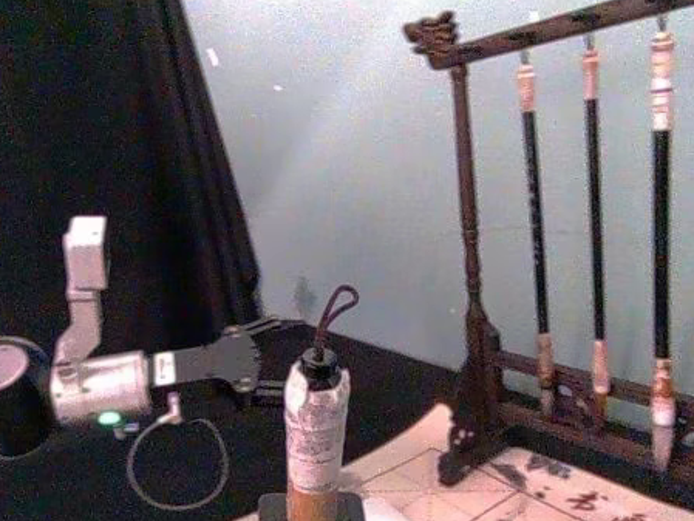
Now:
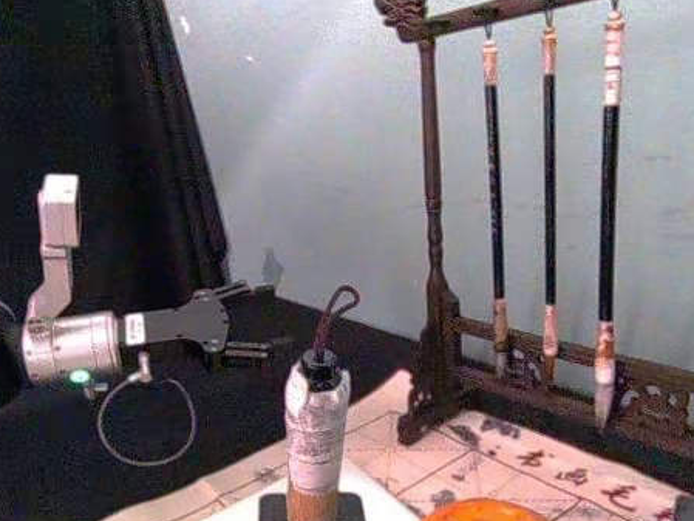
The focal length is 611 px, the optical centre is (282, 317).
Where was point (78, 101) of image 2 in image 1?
[108, 136]
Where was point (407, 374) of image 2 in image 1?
[446, 410]
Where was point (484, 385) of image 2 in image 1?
[529, 423]
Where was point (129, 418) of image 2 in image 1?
[159, 460]
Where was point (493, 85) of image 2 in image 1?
[531, 111]
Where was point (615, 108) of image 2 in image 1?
[666, 133]
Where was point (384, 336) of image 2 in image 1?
[420, 367]
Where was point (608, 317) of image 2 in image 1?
[664, 354]
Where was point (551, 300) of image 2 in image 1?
[600, 335]
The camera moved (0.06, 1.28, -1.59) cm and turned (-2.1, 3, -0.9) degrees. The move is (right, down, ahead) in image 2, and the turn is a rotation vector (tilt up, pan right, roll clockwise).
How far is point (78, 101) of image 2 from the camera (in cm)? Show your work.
Match in image 1: (108, 136)
Lens distortion: small
Without the rotation = (108, 136) rotated by (2.1, -3, 0.9) degrees = (74, 105)
Shift in x = 74 - 78 = -4 px, too small to triangulate
Estimated depth ~ 100.1 cm
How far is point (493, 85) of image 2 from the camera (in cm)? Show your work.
Match in image 1: (531, 111)
Lens distortion: small
Without the rotation = (531, 111) rotated by (2.1, -3, 0.9) degrees = (501, 94)
Shift in y = 94 - 85 = 9 px, too small to triangulate
Estimated depth ~ 41.2 cm
